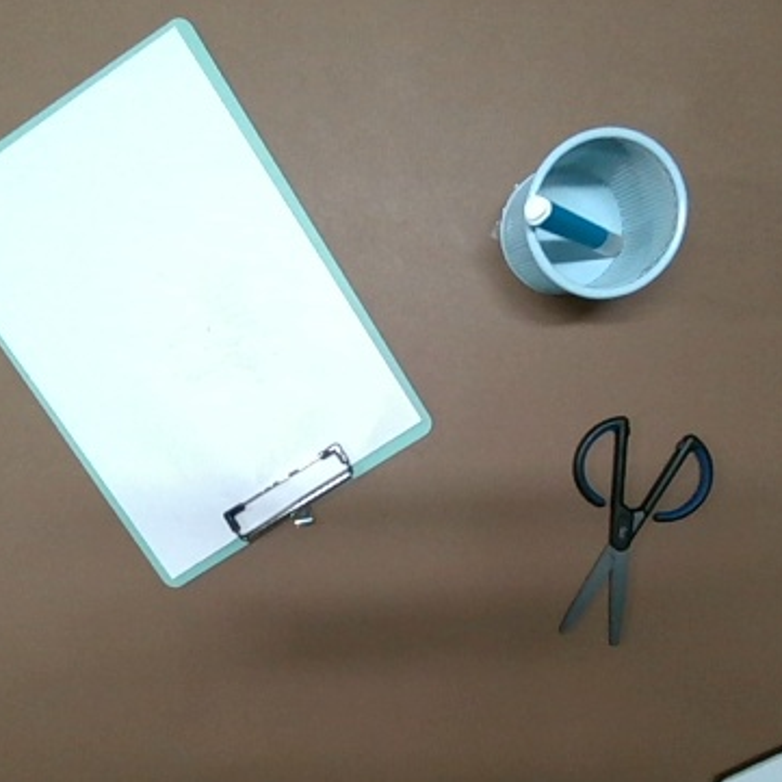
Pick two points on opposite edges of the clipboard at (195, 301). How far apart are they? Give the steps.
Actual size ≈ 22.2 cm
Opposite edges: (44, 407), (311, 222)
Size in pixels = √((311 − 44)² + (407 − 222)²) = 325 px
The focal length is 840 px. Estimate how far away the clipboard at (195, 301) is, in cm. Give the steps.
Depth = focal length × actual size ÷ size in pixels = 840 × 22.2 ÷ 325 = 57.4 cm
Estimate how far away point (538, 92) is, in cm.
53.6
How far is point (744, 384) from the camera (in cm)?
57.2
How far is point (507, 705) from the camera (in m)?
0.620
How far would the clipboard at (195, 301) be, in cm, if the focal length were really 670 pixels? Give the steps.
Depth = focal length × actual size ÷ size in pixels = 670 × 22.2 ÷ 325 = 45.8 cm
